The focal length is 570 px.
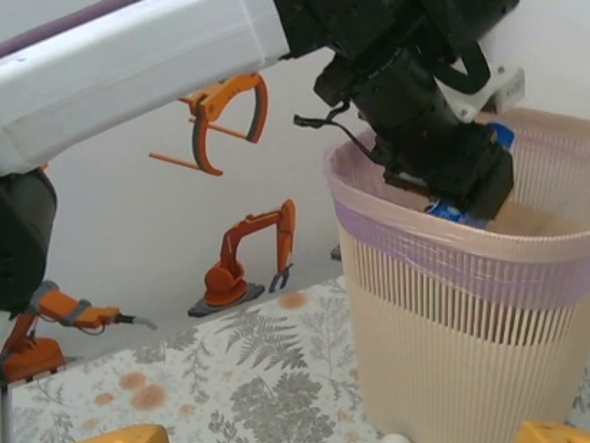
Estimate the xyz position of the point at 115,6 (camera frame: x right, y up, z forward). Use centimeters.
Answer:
(-10.0, 12.0, 32.8)

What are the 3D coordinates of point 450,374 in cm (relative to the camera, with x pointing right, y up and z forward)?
(13.2, -13.1, 46.8)

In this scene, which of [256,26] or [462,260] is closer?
[256,26]

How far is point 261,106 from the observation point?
2.548ft

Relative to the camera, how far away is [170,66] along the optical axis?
324 millimetres

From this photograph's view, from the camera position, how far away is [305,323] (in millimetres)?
771

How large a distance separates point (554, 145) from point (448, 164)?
19.7cm

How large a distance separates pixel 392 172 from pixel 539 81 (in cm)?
45.0

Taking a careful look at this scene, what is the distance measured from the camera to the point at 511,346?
41.9 centimetres

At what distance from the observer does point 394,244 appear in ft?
1.428

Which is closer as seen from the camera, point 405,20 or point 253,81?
point 405,20

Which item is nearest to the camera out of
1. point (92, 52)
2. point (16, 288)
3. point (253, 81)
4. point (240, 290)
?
point (92, 52)

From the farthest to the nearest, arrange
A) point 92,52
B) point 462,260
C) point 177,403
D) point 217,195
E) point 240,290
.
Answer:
point 240,290
point 217,195
point 177,403
point 462,260
point 92,52

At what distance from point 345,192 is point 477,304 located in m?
0.133

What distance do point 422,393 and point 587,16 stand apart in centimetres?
51.2

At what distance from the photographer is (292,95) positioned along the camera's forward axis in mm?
787

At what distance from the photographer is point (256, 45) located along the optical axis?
32.9 centimetres

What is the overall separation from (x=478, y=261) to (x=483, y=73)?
0.131 m

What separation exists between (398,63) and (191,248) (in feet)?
1.748

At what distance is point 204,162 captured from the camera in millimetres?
778

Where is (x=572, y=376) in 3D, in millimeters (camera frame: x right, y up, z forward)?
(241, -135, 467)

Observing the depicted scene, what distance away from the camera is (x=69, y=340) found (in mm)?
808
